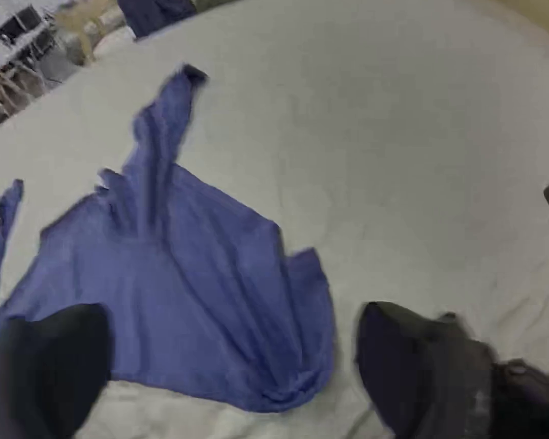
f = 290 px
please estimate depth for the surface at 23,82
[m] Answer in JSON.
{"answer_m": 3.092}
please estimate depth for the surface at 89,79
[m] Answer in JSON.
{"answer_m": 0.745}
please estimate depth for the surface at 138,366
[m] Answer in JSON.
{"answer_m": 0.252}
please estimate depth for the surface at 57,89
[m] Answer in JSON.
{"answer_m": 0.813}
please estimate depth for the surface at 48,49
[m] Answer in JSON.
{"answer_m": 4.324}
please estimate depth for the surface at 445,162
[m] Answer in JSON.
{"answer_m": 0.311}
